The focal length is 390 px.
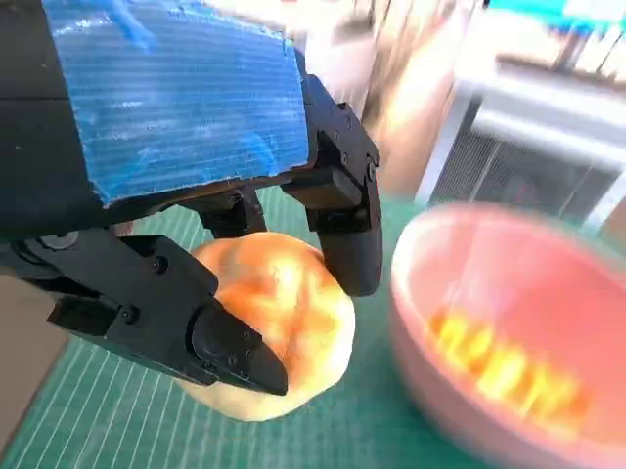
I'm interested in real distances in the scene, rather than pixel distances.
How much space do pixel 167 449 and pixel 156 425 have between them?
17 mm

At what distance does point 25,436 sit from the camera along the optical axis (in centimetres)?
21.4

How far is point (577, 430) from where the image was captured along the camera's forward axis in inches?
9.15

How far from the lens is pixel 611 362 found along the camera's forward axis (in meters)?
0.264

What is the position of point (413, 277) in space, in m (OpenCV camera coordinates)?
(0.075, 0.030, 0.284)

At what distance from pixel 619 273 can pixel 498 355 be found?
0.125 metres

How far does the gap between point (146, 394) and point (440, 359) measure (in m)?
0.183

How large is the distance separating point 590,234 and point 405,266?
15.06 inches

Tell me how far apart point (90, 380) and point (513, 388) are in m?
0.263

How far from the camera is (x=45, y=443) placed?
0.702 feet

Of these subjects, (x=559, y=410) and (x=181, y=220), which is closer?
(x=559, y=410)

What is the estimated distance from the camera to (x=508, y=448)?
18.1cm

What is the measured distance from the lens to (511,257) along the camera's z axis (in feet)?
1.044

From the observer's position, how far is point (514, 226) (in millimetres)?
311

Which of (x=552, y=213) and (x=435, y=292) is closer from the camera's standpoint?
(x=435, y=292)

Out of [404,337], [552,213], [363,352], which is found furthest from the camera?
[552,213]

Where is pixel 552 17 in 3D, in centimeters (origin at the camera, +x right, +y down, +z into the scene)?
(60.4, -55.3, 95.4)

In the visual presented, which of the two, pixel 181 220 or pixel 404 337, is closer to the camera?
pixel 404 337

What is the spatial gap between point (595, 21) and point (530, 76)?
20.0 centimetres

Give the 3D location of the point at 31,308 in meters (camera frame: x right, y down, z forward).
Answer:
(-0.201, 0.051, 0.273)

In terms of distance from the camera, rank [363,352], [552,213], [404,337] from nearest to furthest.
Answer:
[404,337] → [363,352] → [552,213]

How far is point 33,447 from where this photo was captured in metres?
0.211

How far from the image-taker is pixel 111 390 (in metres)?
0.242
